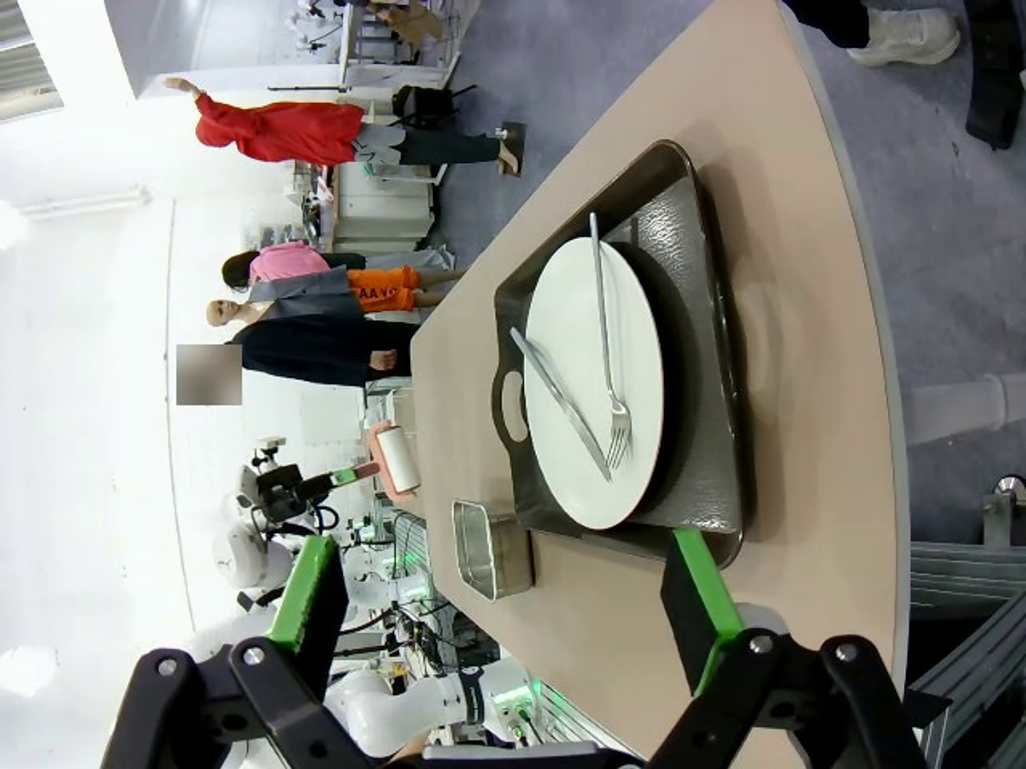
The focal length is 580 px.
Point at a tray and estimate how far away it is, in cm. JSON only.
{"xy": [653, 209], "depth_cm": 42.6}
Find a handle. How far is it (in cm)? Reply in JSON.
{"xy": [593, 220], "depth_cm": 46.4}
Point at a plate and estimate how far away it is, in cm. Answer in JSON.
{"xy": [565, 305], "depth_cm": 54.4}
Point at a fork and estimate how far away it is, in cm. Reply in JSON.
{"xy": [621, 415], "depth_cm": 47.0}
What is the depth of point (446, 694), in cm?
107.4
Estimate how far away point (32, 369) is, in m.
3.808
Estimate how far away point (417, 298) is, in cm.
314.6
